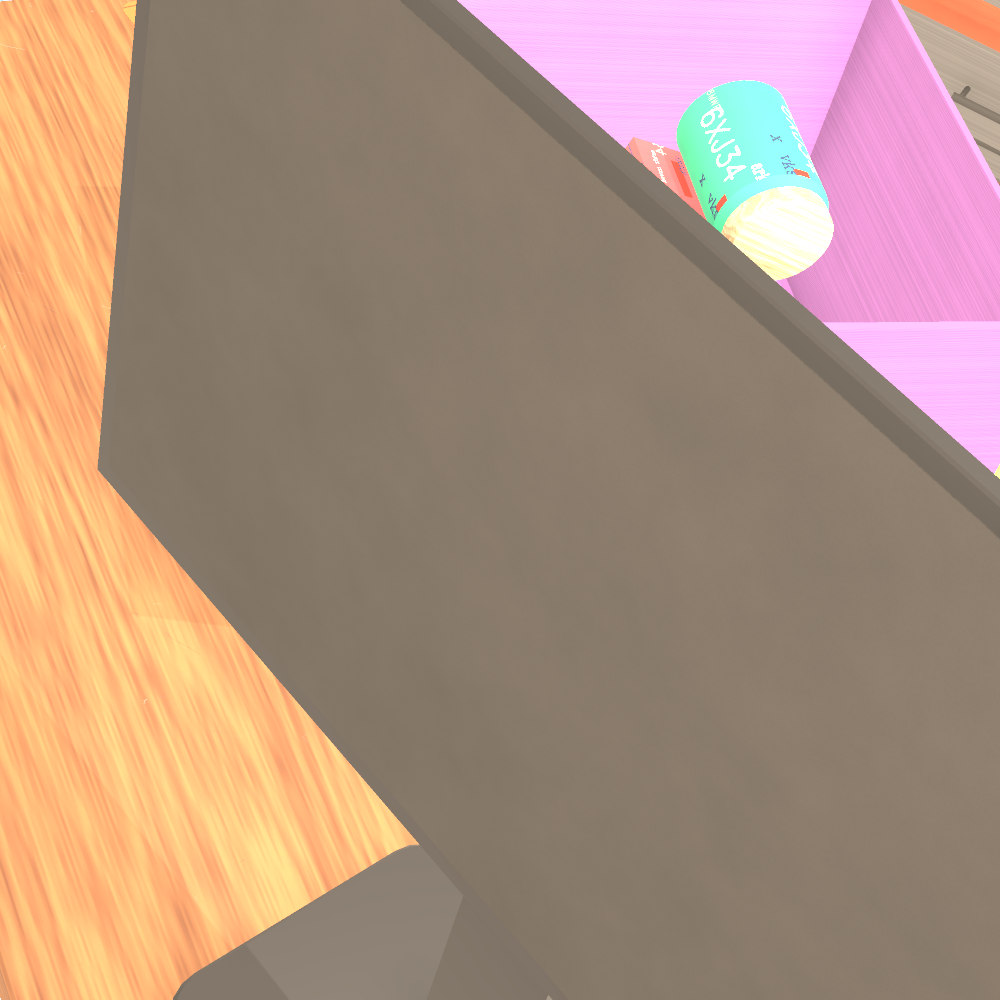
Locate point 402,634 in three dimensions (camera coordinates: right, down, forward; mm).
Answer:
(-38, 52, 800)

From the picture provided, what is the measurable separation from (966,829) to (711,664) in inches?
3.95

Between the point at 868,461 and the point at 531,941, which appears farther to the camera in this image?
the point at 531,941

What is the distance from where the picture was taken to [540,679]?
737 millimetres

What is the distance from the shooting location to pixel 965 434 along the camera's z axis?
110.8 centimetres

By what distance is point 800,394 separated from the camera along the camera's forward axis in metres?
0.577

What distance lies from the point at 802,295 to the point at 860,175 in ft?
0.359

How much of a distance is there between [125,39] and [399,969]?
0.722 meters

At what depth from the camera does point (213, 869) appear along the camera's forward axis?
3.293 ft

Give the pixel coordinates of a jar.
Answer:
(756, 176)

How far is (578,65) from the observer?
4.077 feet

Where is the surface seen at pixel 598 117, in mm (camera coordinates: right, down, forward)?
(61, -235, 1277)

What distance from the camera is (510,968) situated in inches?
33.87

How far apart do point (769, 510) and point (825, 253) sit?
746mm

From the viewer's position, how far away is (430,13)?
0.638 m

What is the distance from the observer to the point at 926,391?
1073mm

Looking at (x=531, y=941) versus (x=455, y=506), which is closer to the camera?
(x=455, y=506)

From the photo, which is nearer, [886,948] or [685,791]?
[886,948]
